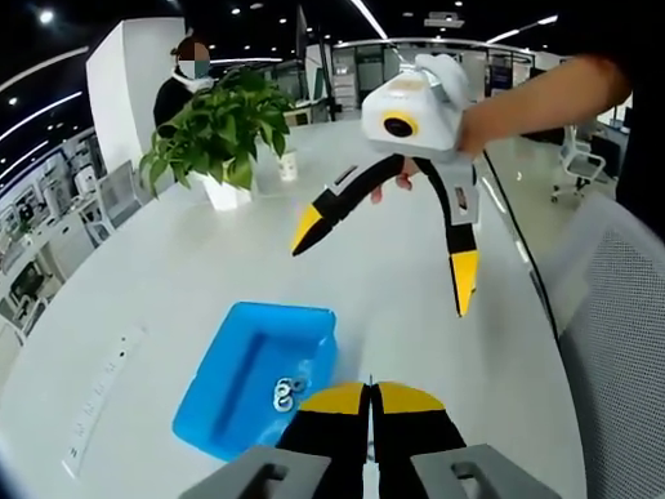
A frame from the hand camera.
Distance of the spot at pixel 431,285 from the lens?
13.3 inches
Distance of the spot at pixel 469,59 from the lens?
163.6 inches
Distance of the spot at pixel 505,303 from the lens?
11.2 inches
